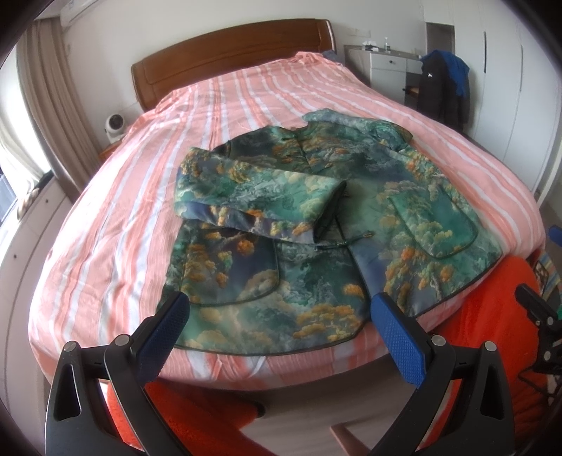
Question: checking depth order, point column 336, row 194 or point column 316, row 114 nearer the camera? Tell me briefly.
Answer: It looks like point column 336, row 194 is nearer.

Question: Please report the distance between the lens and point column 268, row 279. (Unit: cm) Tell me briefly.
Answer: It's 28.2 cm away.

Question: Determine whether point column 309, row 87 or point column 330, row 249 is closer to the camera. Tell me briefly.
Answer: Point column 330, row 249 is nearer.

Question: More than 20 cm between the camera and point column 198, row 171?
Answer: Yes.

